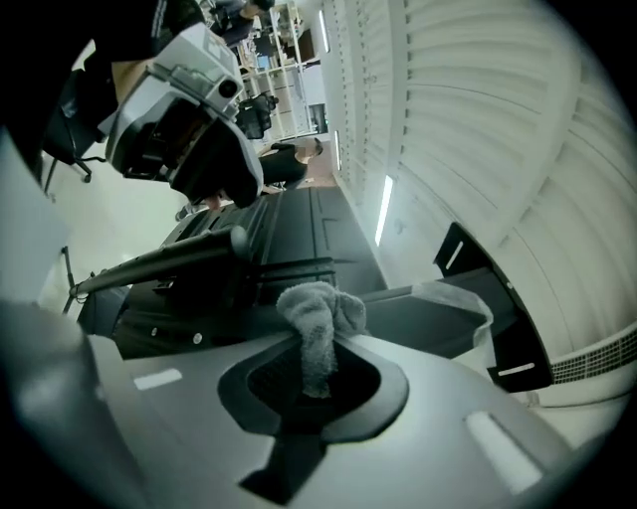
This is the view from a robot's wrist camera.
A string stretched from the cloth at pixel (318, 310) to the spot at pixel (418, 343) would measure 0.085 metres.
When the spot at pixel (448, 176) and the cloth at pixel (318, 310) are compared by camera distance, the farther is the spot at pixel (448, 176).
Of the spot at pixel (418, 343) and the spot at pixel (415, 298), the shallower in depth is the spot at pixel (418, 343).
